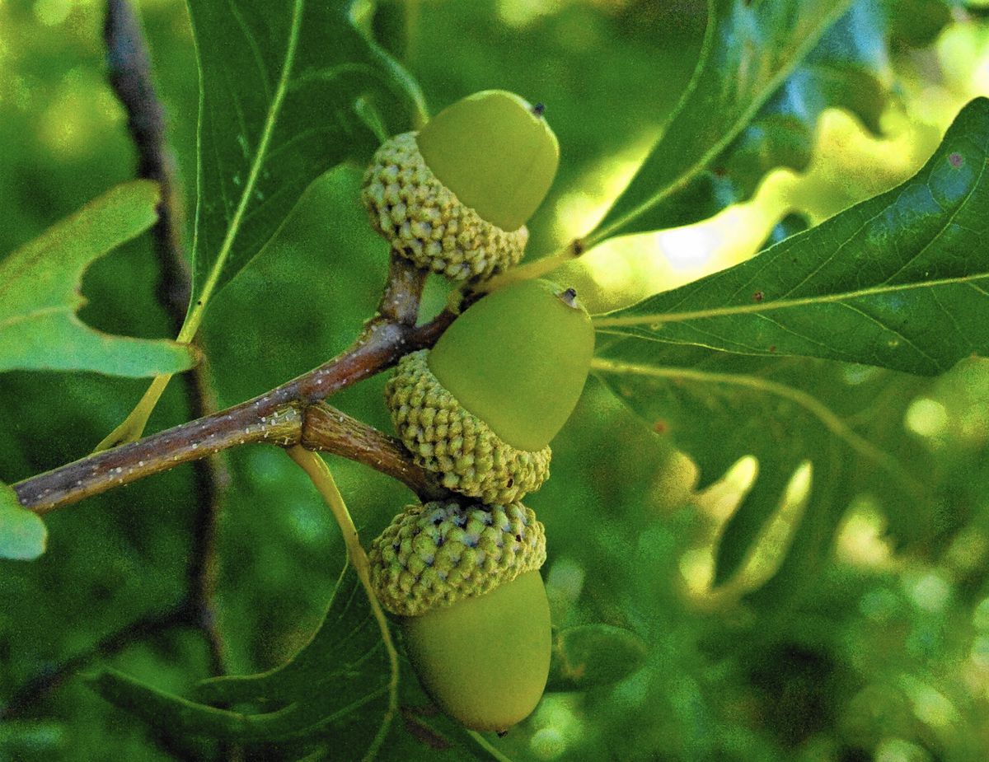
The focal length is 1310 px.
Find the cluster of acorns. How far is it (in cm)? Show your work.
Pixel: (475, 407)
Opposite edges: (475, 95), (475, 728)
Size in pixels = 728 - 95 = 633 px
True size: about 6.3 cm
Distance = focal length * true size / size in pixels = 1310 * 6.3 / 633 = 13.0 cm
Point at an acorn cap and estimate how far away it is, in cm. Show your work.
Pixel: (453, 554)
Opposite edges: (372, 577), (544, 530)
Size in pixels = sqrt((544 - 372)^2 + (577 - 530)^2) = 178 px
True size: about 1.8 cm
Distance = focal length * true size / size in pixels = 1310 * 1.8 / 178 = 13.2 cm
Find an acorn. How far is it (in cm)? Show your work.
Pixel: (469, 606)
Opposite edges: (437, 503), (506, 728)
Size in pixels = sqrt((506 - 437)^2 + (728 - 503)^2) = 235 px
True size: about 2.3 cm
Distance = focal length * true size / size in pixels = 1310 * 2.3 / 235 = 12.8 cm
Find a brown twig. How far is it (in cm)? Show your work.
Pixel: (250, 413)
Opposite edges: (30, 508), (449, 312)
Size in pixels = sqrt((449 - 30)^2 + (508 - 312)^2) = 463 px
True size: about 4.3 cm
Distance = focal length * true size / size in pixels = 1310 * 4.3 / 463 = 12.2 cm
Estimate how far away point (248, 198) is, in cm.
14.4
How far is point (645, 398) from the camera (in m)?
0.175
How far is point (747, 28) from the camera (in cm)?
15.6
